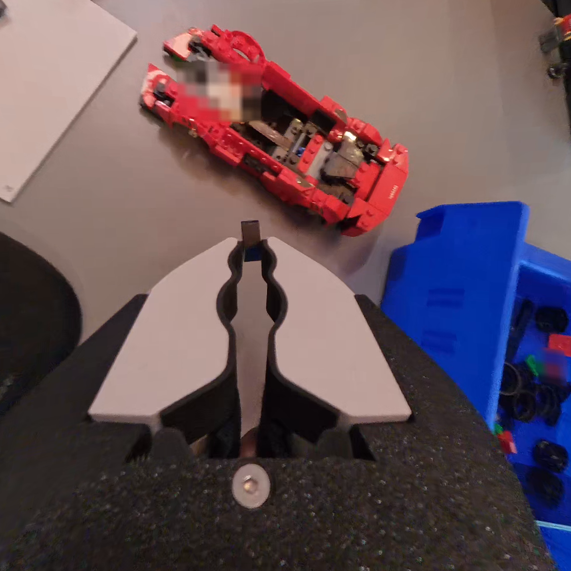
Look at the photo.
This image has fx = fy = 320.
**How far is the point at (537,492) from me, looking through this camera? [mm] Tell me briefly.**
The point at (537,492) has a depth from the camera of 253 millimeters.

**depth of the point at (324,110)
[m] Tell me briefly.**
The point at (324,110) is at a depth of 0.200 meters.

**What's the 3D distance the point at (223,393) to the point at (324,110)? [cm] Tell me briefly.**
The distance from the point at (223,393) to the point at (324,110) is 19.0 centimeters.

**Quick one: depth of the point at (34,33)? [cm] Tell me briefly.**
The camera is separated from the point at (34,33) by 16.1 centimeters.

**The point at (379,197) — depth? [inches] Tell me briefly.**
The camera sees the point at (379,197) at a depth of 8.0 inches.

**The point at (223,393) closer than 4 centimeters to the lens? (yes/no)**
No

